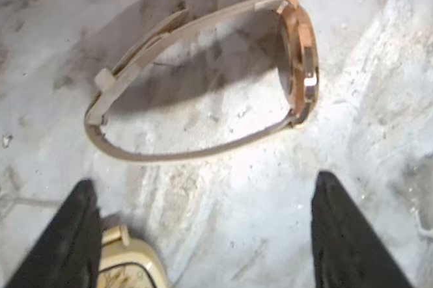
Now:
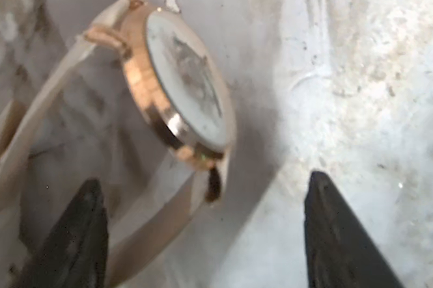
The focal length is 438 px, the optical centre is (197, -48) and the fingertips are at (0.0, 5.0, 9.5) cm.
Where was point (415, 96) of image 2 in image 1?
[396, 145]
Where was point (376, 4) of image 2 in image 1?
[402, 78]
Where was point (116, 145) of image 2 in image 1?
[213, 85]
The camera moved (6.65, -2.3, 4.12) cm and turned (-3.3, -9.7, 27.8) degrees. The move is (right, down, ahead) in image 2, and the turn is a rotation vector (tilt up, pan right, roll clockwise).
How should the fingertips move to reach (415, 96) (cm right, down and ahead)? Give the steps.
Match in image 1: (396, 145)
Lens distortion: small
Without the rotation = (396, 145) rotated by (3.3, 9.7, -27.8) degrees = (558, -7)
Disparity in x = 558 - 415 = 143 px
Pixels from centre = 558 - 197 = 361 px
Depth = (focal length · move right - pixels from centre · move ahead) / disparity = (438 · 6.65 - 361 · 4.12) / 143 = (2912.7 - 1487.32) / 143 = 1425.38 / 143 = 10.0 cm
Right of the camera ≈ 4.9 cm
Down from the camera ≈ 3.1 cm
Offset = (right, down, depth) - fingertips = (4.9, 3.1, 10.0) - (0.0, 5.0, 9.5) = (4.9, -1.9, 0.5) cm
Would closing now pinch that exact spot? maybe
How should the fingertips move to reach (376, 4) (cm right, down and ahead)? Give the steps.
Match in image 1: (402, 78)
Lens distortion: small
Without the rotation = (402, 78) rotated by (3.3, 9.7, -27.8) degrees = (531, -75)
Disparity in x = 531 - 376 = 155 px
Pixels from centre = 531 - 197 = 334 px
Depth = (focal length · move right - pixels from centre · move ahead) / disparity = (438 · 6.65 - 334 · 4.12) / 155 = (2912.7 - 1376.08) / 155 = 1536.62 / 155 = 9.9 cm
Right of the camera = (x - centre x) · depth / focal length = (376 - 197) · 9.9 / 438 = 4.0 cm
Down from the camera = (y - centre y) · depth / focal length = (4 - (-48)) · 9.9 / 438 = 1.2 cm
Offset = (right, down, depth) - fingertips = (4.0, 1.2, 9.9) - (0.0, 5.0, 9.5) = (4.0, -3.8, 0.4) cm
Would closing now pinch that exact spot? no
